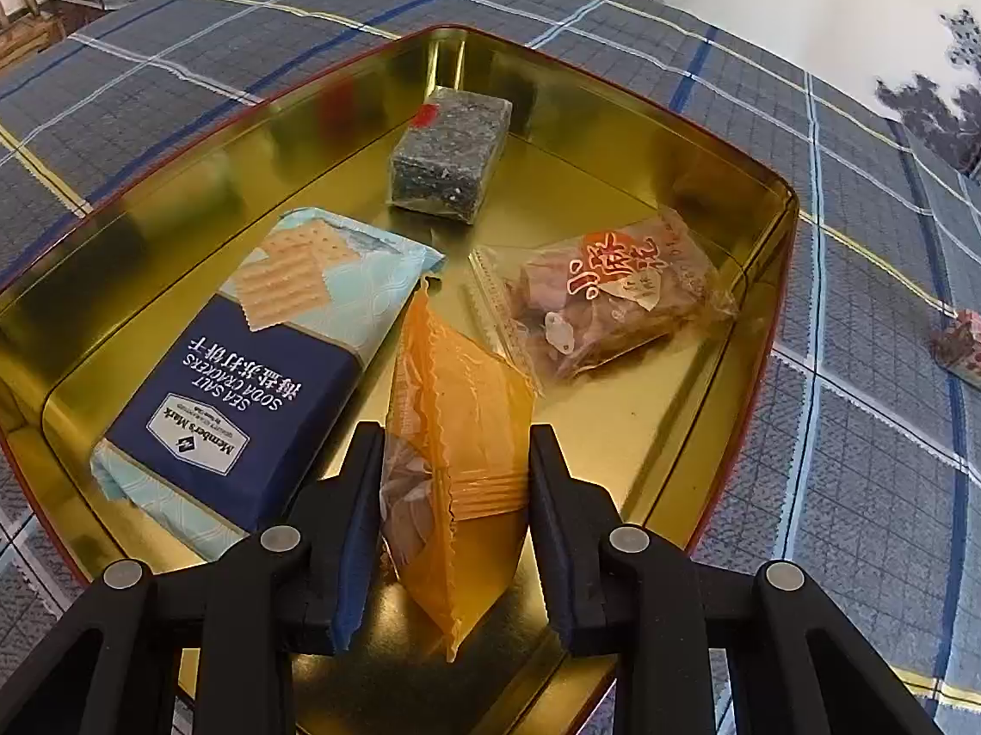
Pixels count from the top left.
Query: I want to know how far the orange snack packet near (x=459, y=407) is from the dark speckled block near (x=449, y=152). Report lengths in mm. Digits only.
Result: 121
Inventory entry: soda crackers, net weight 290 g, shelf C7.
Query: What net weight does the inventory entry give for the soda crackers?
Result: 290 g
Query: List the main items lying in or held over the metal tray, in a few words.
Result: Cracker pack, dark speckled block, clear snack packet, orange packet
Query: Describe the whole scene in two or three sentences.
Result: A shiny gold tray with a red rim sits on a grey-blue checked cloth and holds several wrapped snacks. There is a blue pack of sea salt soda crackers, a dark speckled block in clear wrap and a clear packet with red and white writing. Two black gripper fingers are closed around an orange packet in the foreground.
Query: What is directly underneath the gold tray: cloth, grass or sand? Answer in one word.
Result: Cloth
